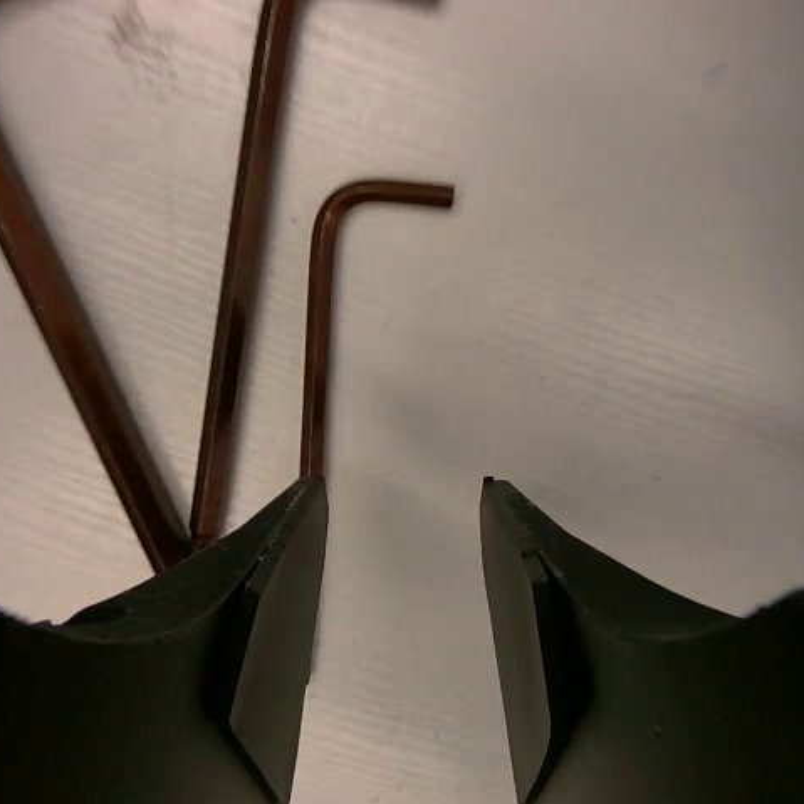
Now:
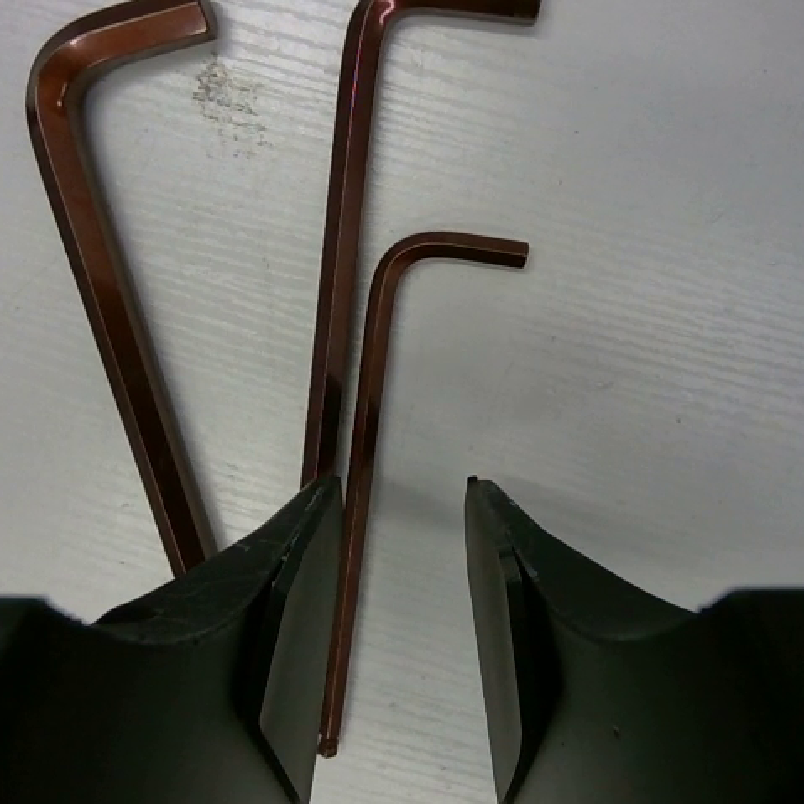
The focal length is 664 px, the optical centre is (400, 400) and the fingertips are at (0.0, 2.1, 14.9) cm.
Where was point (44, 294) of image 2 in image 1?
out of view
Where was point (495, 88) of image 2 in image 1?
[390, 60]
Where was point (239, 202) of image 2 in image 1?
[148, 142]
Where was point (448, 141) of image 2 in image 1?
[345, 104]
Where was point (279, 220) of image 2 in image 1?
[185, 163]
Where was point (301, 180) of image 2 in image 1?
[208, 126]
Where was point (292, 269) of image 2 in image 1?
[195, 210]
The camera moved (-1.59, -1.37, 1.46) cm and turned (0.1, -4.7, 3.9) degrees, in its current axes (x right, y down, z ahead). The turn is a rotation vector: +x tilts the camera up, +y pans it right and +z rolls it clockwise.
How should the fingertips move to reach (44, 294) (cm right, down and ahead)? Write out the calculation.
Match in image 1: out of view, so can't triangulate
Estimated depth ≈ 16.1 cm
Right of the camera = (x − centre x) × depth ÷ focal length = (44 − 400) × 16.1 ÷ 664 = -8.6 cm
Down from the camera = (y − centre y) × depth ÷ focal length = (294 − 400) × 16.1 ÷ 664 = -2.6 cm
From the fingertips = (right, down, depth) − fingertips = (-8.6, -2.6, 16.1) − (0.0, 2.1, 14.9) = (-8.6, -4.7, 1.2) cm
Between the fingers? no
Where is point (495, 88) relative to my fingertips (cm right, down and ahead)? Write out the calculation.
Match in image 1: (390, 60)
Lens distortion: small
Corrected for the turn = (390, 60) rotated by (-0.1, 4.7, -3.9) degrees = (421, 61)
Parallax in x = 421 − 495 = -74 px
Pixels from centre = 421 − 400 = 21 px
Depth = (focal length × move right − pixels from centre × move ahead) ÷ parallax = (664 × (-1.59) − 21 × 1.46) ÷ (-74) = (-1055.76 − 30.66) ÷ (-74) = -1086.42 ÷ (-74) = 14.7 cm
Right of the camera = (x − centre x) × depth ÷ focal length = (495 − 400) × 14.7 ÷ 664 = 2.1 cm
Down from the camera = (y − centre y) × depth ÷ focal length = (88 − 400) × 14.7 ÷ 664 = -6.9 cm
From the fingertips = (right, down, depth) − fingertips = (2.1, -6.9, 14.7) − (0.0, 2.1, 14.9) = (2.1, -9.0, -0.2) cm
Between the fingers? no
